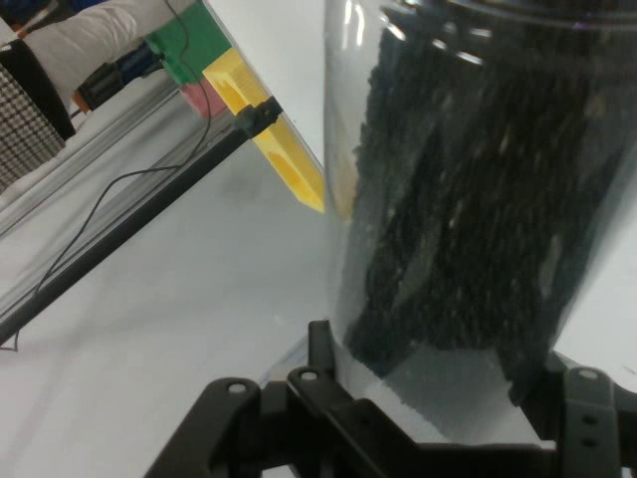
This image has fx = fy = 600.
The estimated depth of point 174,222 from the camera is 5ft.
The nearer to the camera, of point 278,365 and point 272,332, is point 278,365.
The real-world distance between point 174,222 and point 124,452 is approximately 2ft.
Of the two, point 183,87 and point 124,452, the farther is point 183,87.
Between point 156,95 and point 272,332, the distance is 7ft.
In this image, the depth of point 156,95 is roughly 9ft.
